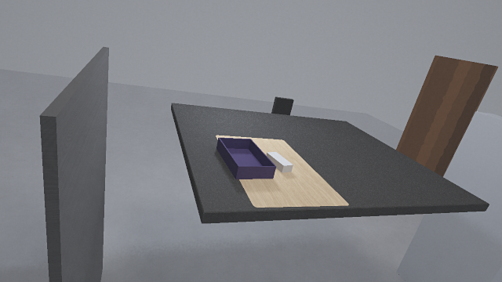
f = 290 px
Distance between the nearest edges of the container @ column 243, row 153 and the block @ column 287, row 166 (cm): 2.9
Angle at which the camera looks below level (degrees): 21
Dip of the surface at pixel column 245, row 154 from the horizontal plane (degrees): 0
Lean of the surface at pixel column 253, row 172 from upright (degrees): 0
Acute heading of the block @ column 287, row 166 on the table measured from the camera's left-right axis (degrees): 59
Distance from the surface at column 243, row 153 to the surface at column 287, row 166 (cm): 14.4
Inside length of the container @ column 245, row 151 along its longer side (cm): 17.8
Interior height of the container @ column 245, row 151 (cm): 3.4
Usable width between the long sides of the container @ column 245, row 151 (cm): 10.2
